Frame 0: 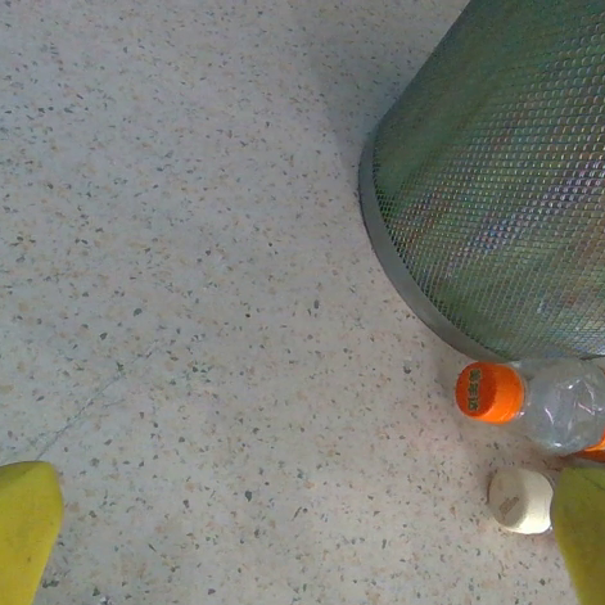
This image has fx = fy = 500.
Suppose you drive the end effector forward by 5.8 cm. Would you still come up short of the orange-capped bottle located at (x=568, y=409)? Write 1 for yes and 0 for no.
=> 1
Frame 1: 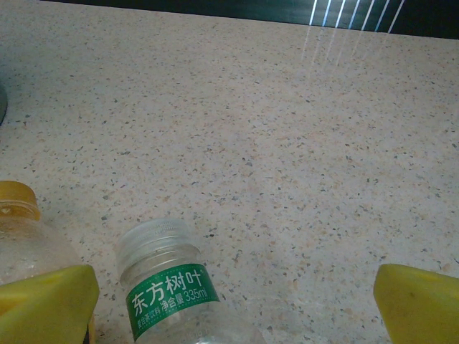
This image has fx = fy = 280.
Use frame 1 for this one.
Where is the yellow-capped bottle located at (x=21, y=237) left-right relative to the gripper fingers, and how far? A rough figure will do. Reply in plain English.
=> For the yellow-capped bottle located at (x=21, y=237): 10 cm to the left.
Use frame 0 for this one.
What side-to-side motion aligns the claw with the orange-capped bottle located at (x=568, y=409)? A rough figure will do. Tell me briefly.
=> Roughly 14 cm to the right.
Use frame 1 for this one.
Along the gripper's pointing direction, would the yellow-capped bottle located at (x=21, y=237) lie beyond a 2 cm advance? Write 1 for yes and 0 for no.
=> 1
